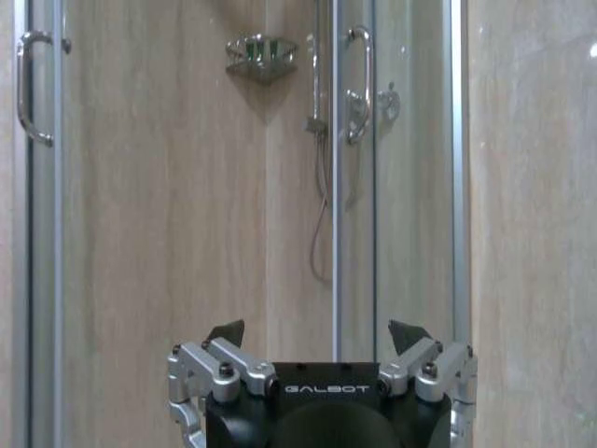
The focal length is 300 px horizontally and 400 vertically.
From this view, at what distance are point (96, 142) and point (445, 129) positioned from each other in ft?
3.49

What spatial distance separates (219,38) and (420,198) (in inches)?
37.71

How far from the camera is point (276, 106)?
1370 millimetres

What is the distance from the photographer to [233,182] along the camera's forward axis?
1308 mm

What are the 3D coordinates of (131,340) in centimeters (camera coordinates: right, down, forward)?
(-58.4, 28.4, 103.6)

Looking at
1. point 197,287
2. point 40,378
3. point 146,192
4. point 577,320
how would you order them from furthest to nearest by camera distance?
1. point 197,287
2. point 146,192
3. point 40,378
4. point 577,320

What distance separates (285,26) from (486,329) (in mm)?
1163

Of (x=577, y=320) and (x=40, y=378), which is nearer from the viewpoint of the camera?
(x=577, y=320)

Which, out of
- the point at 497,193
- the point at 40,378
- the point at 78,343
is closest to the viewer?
the point at 497,193

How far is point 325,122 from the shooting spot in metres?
1.13

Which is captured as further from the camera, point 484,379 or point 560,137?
point 484,379

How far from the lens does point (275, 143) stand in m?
1.37

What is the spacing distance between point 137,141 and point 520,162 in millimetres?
1147

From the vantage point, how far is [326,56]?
1.13m

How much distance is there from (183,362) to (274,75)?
1.31m

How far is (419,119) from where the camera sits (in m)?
0.88

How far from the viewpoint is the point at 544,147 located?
0.67m

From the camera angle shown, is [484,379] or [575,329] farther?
[484,379]

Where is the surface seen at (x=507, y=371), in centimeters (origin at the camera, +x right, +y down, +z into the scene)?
(48.8, 25.0, 71.2)

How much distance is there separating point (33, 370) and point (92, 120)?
0.58m

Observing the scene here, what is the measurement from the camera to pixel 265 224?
1404mm

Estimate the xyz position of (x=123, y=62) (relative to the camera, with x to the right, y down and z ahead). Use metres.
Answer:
(-0.608, -0.431, 1.033)

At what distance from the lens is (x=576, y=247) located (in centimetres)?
63.3
